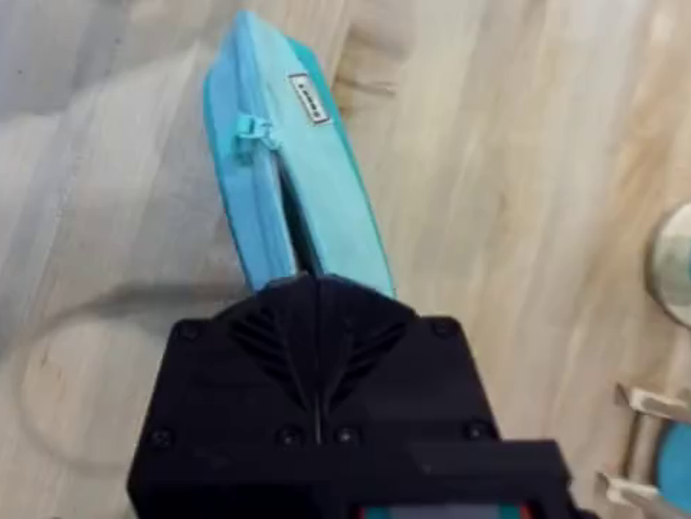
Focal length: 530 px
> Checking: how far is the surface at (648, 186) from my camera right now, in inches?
The depth is 16.7 in.
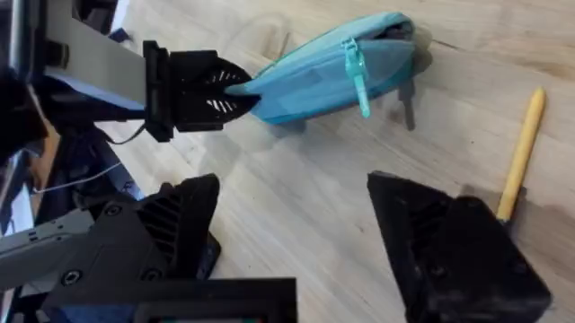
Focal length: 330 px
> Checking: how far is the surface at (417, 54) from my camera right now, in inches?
The depth is 13.6 in.
